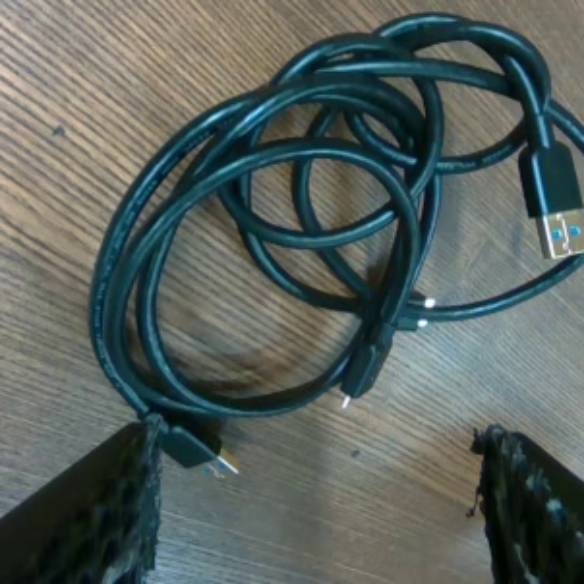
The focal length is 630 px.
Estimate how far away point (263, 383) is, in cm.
22.0
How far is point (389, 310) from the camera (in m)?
0.21
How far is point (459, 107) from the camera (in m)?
0.24
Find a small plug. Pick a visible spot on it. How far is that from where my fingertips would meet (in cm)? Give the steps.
Where the fingertips would meet: at (327, 459), depth ≈ 9.5 cm
Small plug: at (546, 165), depth ≈ 17.4 cm
Ahead = object depth - fingertip depth = 17.4 - 9.5 = 7.9 cm
Right of the fingertips ≈ 6.0 cm
Down from the fingertips ≈ -5.4 cm
Total distance = √(ahead² + right² + down²) = √(7.9² + 6.0² + (-5.4)²) = 11.3 cm
